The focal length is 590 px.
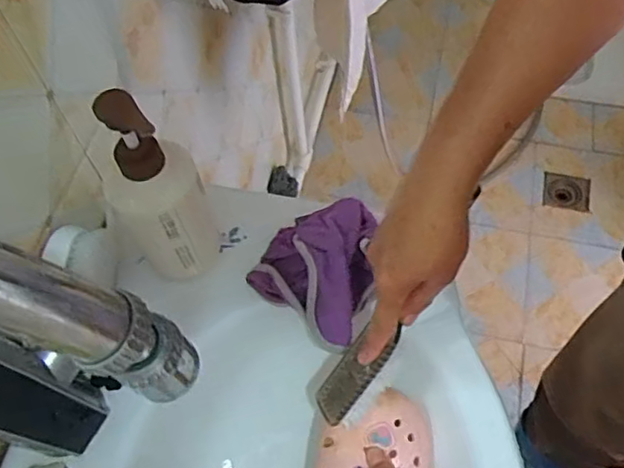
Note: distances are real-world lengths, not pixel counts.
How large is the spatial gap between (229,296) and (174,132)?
265 mm

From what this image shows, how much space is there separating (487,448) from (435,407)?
54mm

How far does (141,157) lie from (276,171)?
0.797 meters

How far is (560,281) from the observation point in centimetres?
140.0

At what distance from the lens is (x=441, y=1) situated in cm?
197.5

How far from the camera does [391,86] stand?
5.615 feet

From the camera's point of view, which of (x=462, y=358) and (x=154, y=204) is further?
(x=462, y=358)

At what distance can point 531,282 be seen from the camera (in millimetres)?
1395

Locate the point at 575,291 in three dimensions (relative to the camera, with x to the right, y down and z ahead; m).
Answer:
(0.618, 0.136, 1.385)

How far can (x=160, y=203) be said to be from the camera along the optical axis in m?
0.459

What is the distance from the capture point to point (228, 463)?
59.2 cm

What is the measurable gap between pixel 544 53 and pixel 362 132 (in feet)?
4.173

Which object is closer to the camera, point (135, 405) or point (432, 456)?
point (432, 456)

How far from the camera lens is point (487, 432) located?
0.500 m

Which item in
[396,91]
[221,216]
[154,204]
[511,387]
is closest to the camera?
[154,204]

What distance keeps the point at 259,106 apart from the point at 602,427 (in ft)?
2.404

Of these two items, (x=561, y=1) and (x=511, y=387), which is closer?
(x=561, y=1)

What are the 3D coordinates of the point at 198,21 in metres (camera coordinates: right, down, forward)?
(-0.141, -0.265, 0.735)

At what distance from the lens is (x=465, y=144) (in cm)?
38.4

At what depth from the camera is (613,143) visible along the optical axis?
158.0 cm

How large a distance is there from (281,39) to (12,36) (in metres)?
0.709

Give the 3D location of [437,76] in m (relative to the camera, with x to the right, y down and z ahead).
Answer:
(0.373, -0.470, 1.758)

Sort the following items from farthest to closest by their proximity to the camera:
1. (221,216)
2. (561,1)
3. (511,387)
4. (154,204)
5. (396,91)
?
(396,91)
(511,387)
(221,216)
(154,204)
(561,1)
